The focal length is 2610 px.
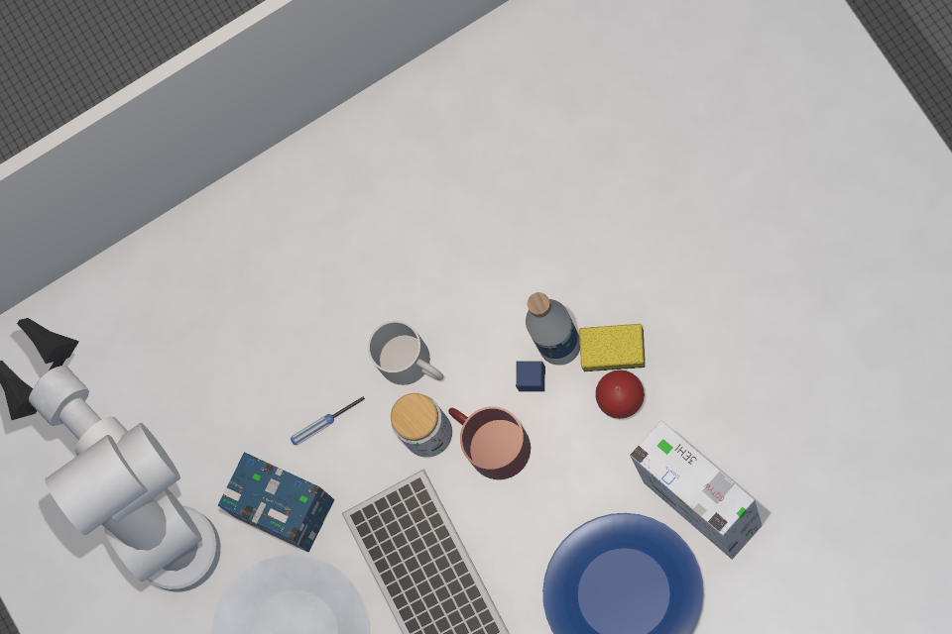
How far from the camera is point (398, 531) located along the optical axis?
11.858 feet

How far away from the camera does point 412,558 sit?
3.602 meters

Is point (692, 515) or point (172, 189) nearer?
point (692, 515)

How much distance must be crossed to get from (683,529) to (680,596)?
0.310ft

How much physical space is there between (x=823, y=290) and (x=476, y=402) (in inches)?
19.99

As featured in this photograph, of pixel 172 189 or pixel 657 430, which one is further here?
pixel 172 189

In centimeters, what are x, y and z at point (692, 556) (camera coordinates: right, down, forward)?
(29.4, 32.5, 354.3)

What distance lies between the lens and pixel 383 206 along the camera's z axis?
3.753 metres

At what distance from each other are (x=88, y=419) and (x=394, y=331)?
0.481 meters

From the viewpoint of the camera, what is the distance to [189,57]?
3428 millimetres

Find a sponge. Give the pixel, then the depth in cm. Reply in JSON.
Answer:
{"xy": [612, 348], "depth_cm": 361.8}

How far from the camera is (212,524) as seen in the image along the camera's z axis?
12.015 feet

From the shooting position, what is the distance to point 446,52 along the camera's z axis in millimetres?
3797

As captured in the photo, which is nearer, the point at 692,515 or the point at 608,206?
the point at 692,515

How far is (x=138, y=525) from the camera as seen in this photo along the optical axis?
342.9cm

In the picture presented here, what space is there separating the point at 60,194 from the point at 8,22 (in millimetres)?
1250

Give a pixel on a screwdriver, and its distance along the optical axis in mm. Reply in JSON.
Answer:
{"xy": [319, 424], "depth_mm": 3672}

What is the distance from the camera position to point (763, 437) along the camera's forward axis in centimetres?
358.6

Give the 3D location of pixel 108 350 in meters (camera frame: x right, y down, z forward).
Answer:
(-0.529, 0.048, 3.763)
